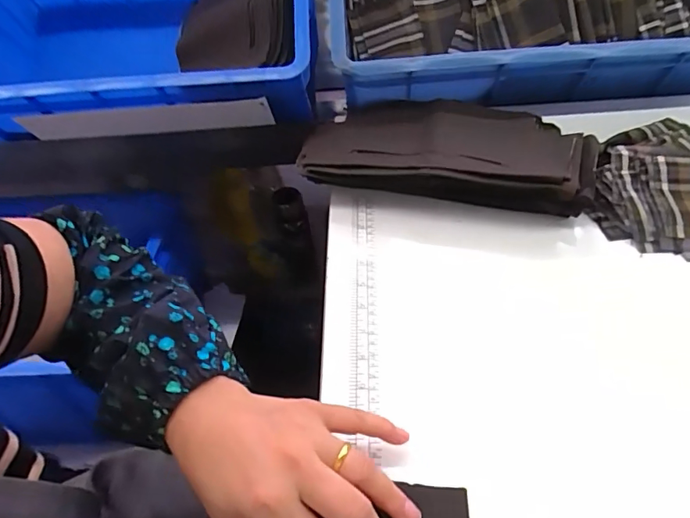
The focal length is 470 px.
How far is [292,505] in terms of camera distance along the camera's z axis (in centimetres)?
25.2

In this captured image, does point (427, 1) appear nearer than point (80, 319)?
No

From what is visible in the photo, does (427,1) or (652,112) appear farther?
(427,1)

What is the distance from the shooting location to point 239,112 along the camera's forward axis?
59.8cm

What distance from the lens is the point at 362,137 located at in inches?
21.19

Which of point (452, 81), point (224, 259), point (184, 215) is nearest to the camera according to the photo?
point (452, 81)

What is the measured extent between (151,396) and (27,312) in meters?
0.11

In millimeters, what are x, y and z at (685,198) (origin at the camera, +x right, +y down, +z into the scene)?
(337, -60, 441)

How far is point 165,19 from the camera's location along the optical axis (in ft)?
2.61

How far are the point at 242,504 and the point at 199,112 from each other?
46.1 centimetres

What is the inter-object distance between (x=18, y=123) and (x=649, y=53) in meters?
0.78

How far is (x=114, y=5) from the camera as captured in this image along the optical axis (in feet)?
2.67

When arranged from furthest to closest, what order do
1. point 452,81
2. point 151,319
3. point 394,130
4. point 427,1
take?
point 427,1 > point 452,81 > point 394,130 > point 151,319

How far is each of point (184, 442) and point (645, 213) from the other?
1.463ft

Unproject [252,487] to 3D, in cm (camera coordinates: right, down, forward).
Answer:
(-4.9, 12.3, 25.7)

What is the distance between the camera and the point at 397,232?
0.48 m

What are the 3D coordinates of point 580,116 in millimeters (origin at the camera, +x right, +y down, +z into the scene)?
(310, -187, 595)

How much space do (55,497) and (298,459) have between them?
0.14 m

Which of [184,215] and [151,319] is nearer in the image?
[151,319]

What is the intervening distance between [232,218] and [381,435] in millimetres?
697

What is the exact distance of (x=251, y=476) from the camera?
260 mm

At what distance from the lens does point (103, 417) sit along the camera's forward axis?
32.2 cm

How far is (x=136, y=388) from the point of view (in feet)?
1.02
